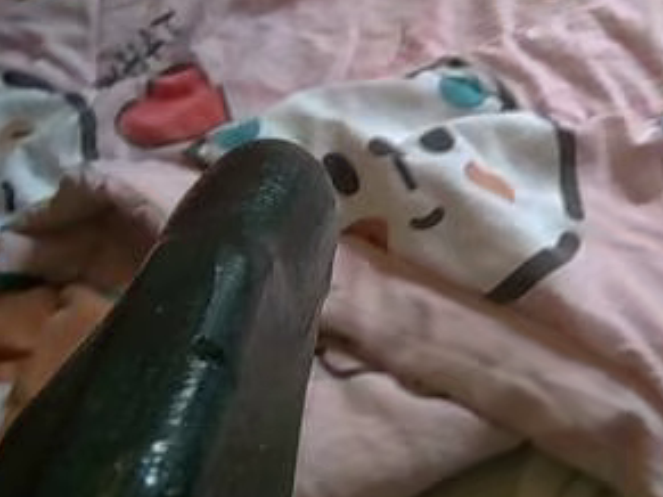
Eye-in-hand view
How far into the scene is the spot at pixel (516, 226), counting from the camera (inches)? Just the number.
16.3

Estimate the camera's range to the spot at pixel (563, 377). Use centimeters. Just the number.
38.4

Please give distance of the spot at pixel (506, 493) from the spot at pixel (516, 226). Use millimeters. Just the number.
116

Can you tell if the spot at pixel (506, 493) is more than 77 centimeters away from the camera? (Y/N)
N.

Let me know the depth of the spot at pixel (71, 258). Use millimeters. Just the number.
466

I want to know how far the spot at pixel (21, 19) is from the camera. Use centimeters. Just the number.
59.1

